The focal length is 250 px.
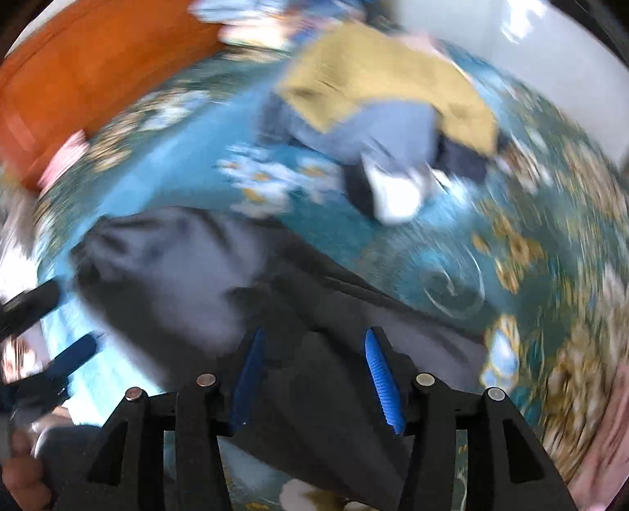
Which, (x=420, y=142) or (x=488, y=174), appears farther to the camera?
(x=488, y=174)

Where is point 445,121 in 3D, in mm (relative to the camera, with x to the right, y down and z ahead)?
(178, -186, 274)

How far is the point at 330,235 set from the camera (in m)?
0.288

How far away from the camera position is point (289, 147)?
0.373m

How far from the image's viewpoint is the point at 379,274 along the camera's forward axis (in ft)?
0.852

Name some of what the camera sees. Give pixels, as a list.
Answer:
- orange headboard (89, 68)

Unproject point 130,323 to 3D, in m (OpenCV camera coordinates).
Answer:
(-0.211, 0.075, 0.224)

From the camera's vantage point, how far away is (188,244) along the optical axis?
10.85 inches

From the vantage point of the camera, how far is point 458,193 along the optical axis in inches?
12.14

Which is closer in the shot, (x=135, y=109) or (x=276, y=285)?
(x=276, y=285)

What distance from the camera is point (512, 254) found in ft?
0.844

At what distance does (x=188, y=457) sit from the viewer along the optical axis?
0.132 ft

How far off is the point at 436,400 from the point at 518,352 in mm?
247

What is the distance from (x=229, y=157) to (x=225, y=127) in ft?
0.362

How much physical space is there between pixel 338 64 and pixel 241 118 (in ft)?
0.818

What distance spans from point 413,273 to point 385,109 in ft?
0.625

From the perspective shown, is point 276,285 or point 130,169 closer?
point 276,285

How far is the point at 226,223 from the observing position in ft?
0.937
